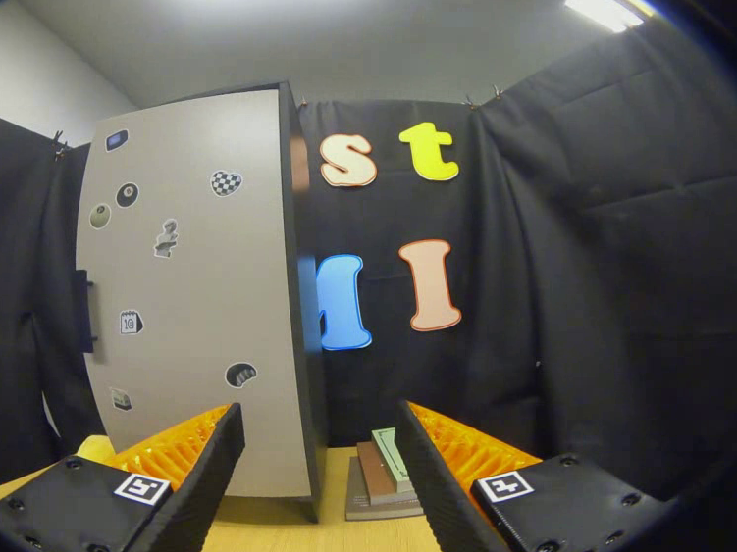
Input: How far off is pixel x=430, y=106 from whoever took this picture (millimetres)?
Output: 1007
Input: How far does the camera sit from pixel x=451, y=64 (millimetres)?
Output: 1703
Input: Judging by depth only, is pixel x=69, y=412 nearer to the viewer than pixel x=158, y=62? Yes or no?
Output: Yes.
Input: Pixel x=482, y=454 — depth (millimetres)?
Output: 96
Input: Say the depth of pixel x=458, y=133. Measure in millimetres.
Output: 1007
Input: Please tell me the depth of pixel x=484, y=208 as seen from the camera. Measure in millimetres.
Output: 958
